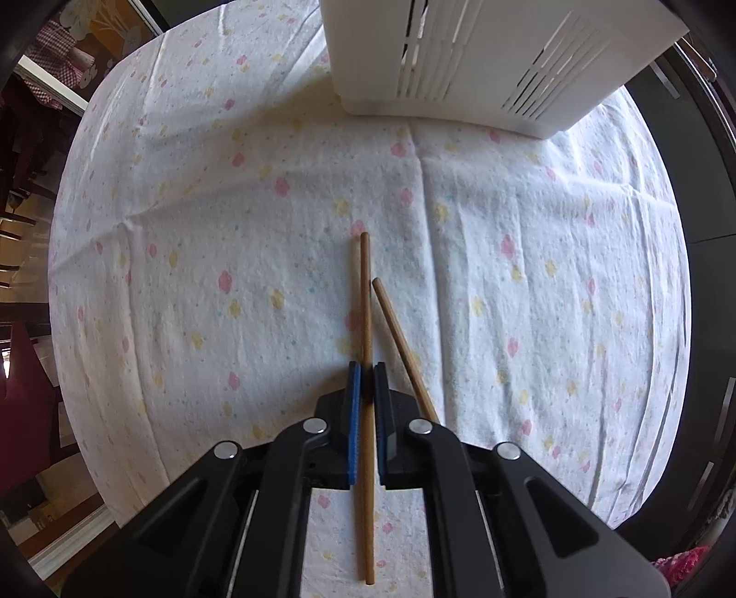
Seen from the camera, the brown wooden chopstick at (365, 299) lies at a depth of 12.7 cm.
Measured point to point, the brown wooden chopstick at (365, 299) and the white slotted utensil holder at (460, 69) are 11.4 cm apart.
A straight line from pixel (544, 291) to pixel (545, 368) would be 4.2 cm long.
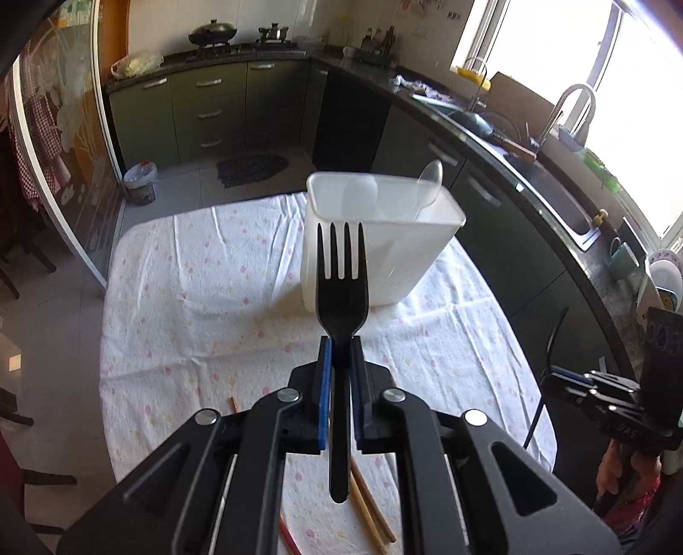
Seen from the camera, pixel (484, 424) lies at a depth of 6.1 cm.
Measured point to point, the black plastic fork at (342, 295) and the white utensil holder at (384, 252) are 12.2 cm apart.
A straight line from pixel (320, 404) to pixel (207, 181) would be 181.7 cm long.
